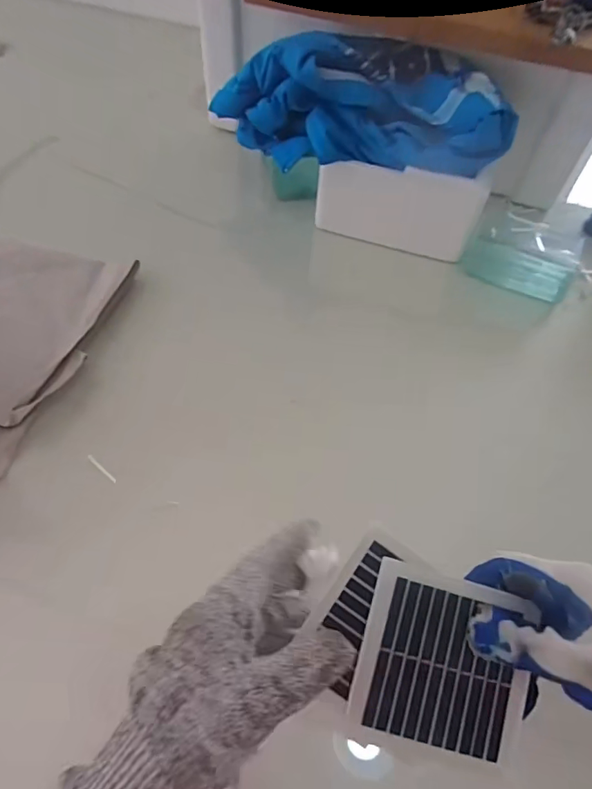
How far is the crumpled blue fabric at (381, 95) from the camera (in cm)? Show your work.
Endpoints: (209, 103), (516, 112)
True span: about 36.6 cm
Apparent span = sqrt((516 - 209)^2 + (112 - 103)^2) = 307 px
Focal length: about 470 px
Distance from the camera = focal length * true span / apparent span = 470 * 36.6 / 307 = 56.0 cm
